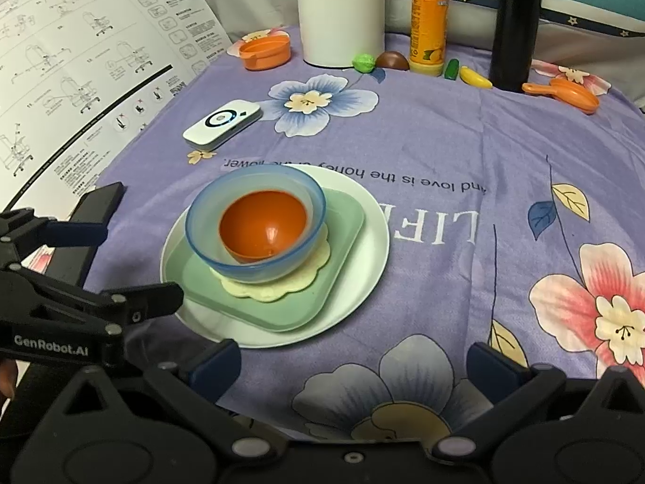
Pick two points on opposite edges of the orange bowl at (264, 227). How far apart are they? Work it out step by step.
True size ≈ 6.5 cm
Opposite edges: (221, 238), (305, 210)
Apparent size = √((305 − 221)² + (238 − 210)²) = 89 px
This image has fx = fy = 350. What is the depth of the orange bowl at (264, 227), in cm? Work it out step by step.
Distance = focal length × true size ÷ apparent size = 350 × 6.5 ÷ 89 = 25.6 cm
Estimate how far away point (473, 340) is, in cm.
23.0
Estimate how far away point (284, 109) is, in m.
0.433
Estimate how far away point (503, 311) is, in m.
0.244
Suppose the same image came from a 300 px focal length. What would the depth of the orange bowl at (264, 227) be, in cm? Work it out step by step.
Distance = focal length × true size ÷ apparent size = 300 × 6.5 ÷ 89 = 21.9 cm
